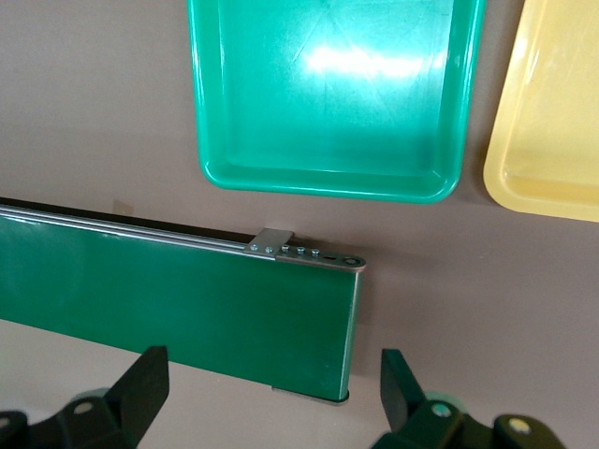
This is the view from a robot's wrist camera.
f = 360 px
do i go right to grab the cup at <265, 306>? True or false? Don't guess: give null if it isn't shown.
null
Find the green tray and give the pixel. Don't guess: give null if it isn't shown.
<328, 182>
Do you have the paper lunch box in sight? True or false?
false
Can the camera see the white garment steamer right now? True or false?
false
